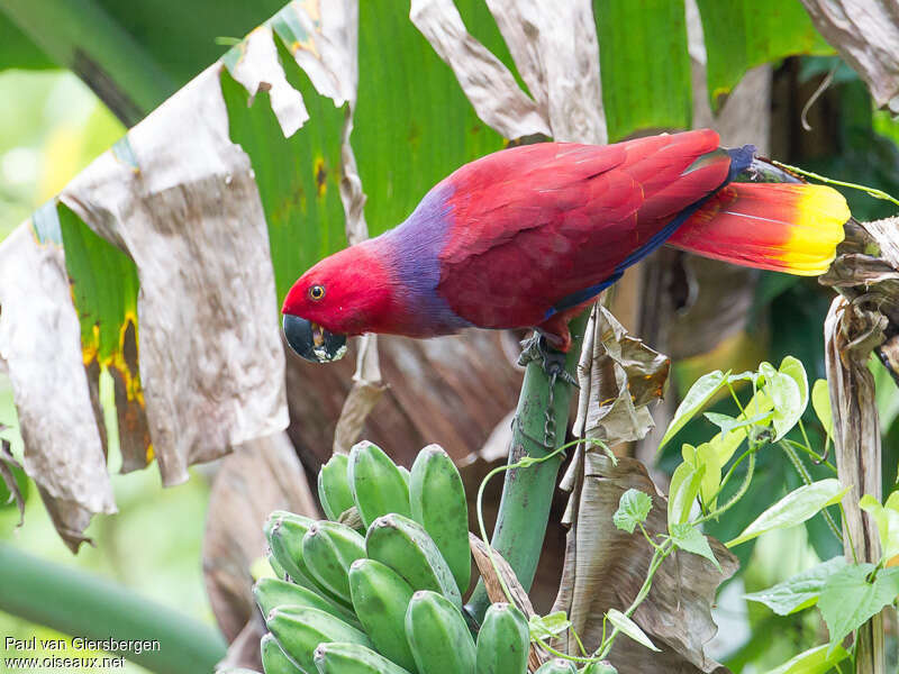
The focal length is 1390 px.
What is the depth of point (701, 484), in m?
0.68
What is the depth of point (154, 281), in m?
0.92
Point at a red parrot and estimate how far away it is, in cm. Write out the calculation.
Position in the image: (556, 237)
Edges: (287, 300), (835, 192)
Span in the image = √((835 - 287)² + (300 - 192)²) = 559 px
Real span ≈ 34.0 cm
Distance from the camera = focal length × real span / span in the image = 1390 × 34.0 / 559 = 84.5 cm
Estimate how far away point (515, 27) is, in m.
0.94
